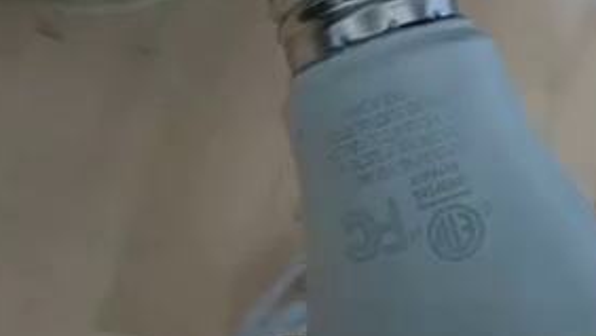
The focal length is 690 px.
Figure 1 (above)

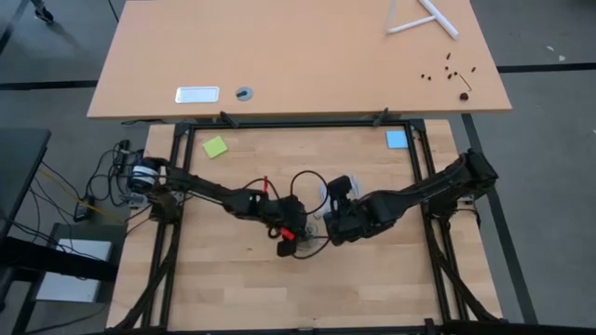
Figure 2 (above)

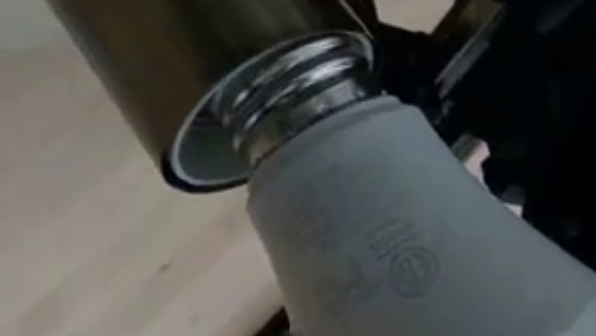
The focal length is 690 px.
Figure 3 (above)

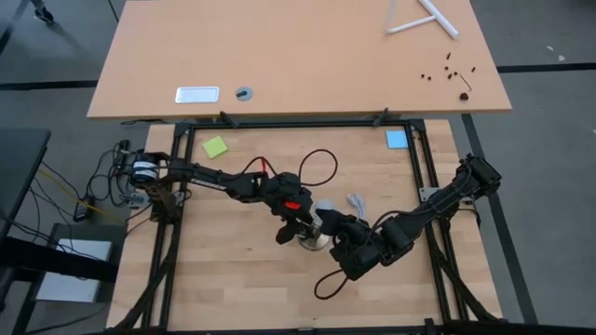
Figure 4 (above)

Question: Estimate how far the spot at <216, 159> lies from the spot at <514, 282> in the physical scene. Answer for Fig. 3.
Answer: 55 millimetres.

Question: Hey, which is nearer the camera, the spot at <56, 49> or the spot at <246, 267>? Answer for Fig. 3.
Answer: The spot at <56, 49>.

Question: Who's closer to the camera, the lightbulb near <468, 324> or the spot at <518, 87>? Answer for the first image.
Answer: The lightbulb near <468, 324>.

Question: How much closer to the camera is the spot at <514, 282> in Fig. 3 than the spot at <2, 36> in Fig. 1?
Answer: 135 millimetres.

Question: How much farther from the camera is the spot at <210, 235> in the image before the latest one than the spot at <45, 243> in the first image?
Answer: 227 millimetres.

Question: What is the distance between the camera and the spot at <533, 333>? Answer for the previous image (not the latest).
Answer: 81 millimetres.

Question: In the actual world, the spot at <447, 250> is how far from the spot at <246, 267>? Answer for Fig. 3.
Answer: 428 millimetres.

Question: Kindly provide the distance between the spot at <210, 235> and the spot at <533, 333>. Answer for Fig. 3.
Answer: 384 millimetres.

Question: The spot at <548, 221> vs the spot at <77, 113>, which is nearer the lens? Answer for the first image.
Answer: The spot at <548, 221>.

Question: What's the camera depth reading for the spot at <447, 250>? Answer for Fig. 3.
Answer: 90 millimetres.

